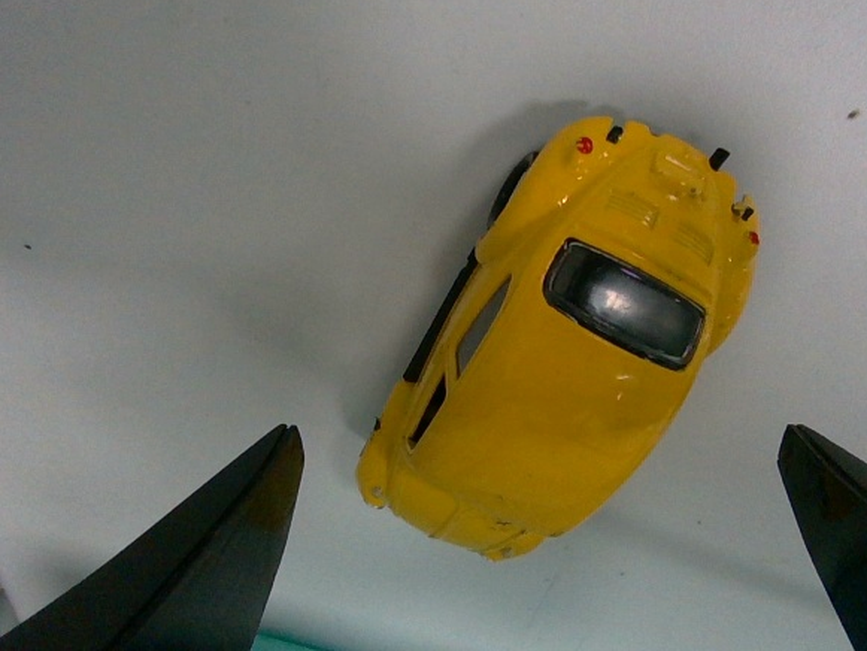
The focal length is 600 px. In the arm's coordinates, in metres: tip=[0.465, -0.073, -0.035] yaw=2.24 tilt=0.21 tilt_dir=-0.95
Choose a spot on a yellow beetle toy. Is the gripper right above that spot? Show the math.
Yellow beetle toy: at (575, 360)
Going straight down, the gripper lands at: (529, 426)
Error right in the picture ≈ 0.005 m
Error up in the picture ≈ 0.015 m
Picture right, in the arm's axes = (cos(yaw), sin(yaw)) = (cos(2.24), sin(2.24)) = (-0.620, 0.784)
Picture up, in the arm's axes = (-sin(yaw), cos(yaw)) = (-0.784, -0.620)
Move = error right · picture right + error up · picture up = 0.005 · (-0.620, 0.784) + 0.015 · (-0.784, -0.620) = (-0.015, -0.005) m
New position = tip + move = (0.465, -0.073) + (-0.015, -0.005) = (0.450, -0.078) m
Distance to move = √((-0.015)² + (-0.005)²) = 0.016 m
Lined up (within 0.02 m)? 0.016 < 0.02, so yes
